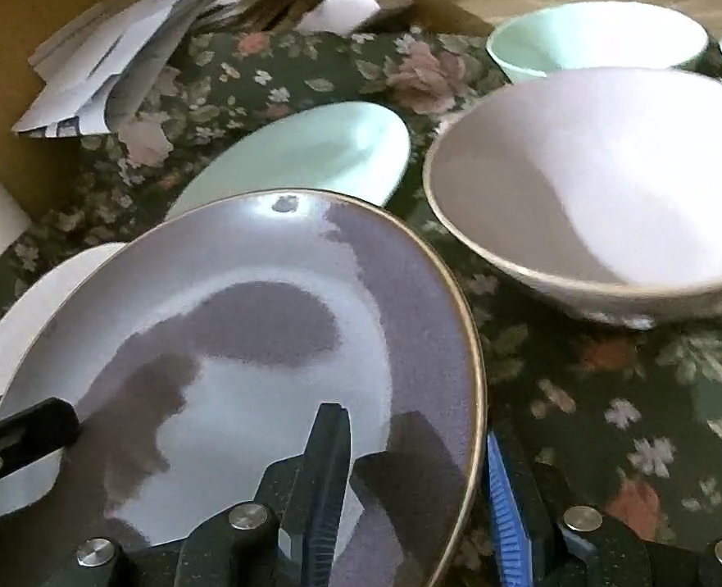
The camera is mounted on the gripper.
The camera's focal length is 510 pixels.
1. does the mint bowl at (592, 43) exceed 20 centimetres in distance from the camera
yes
2. does the pink bowl at (624, 183) exceed 50 centimetres in distance from the camera
no
3. does the surface at (539, 70) exceed 57 centimetres in distance from the camera
no
4. does the surface at (451, 216) exceed 9 centimetres in distance from the camera
yes
5. does the surface at (453, 167) exceed 40 centimetres in distance from the camera
no
